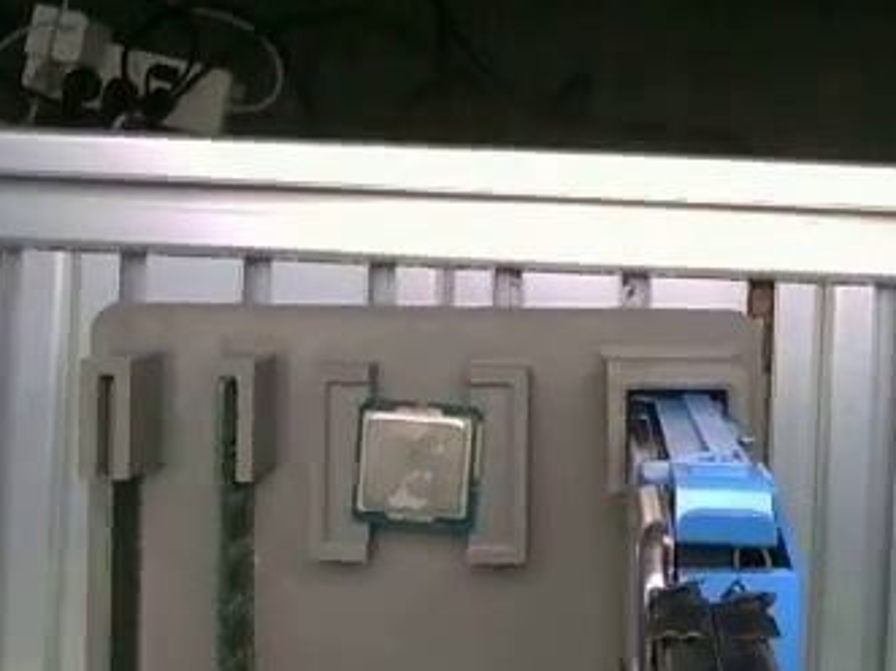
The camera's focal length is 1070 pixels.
With +z pointing forward from the camera, does the disk at column 713, row 504 have the lesser z coordinate compared with the processor chip at column 418, row 461?
A. no
B. yes
B
Scanning the image left to right, which of the processor chip at column 418, row 461 or the disk at column 713, row 504 would the arm reach last?
A. the processor chip
B. the disk
B
If the picture were rotated 90 degrees to the right, would the disk at column 713, row 504 sit below or above the processor chip at column 418, row 461?
A. above
B. below
B
